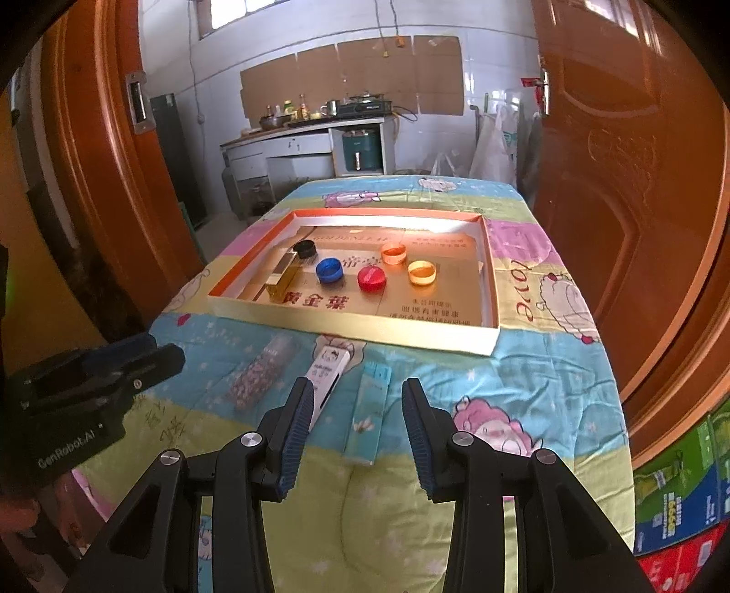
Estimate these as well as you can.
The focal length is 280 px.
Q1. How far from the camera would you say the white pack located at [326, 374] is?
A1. 22.1 cm

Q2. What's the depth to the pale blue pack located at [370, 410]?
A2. 19.3 cm

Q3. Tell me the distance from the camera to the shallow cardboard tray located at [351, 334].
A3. 25.2 cm

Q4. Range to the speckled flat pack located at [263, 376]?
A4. 22.1 cm

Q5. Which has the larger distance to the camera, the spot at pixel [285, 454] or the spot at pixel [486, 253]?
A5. the spot at pixel [486, 253]

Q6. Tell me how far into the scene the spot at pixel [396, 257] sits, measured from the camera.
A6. 31.6 cm

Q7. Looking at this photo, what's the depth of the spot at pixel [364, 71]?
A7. 150.2 cm

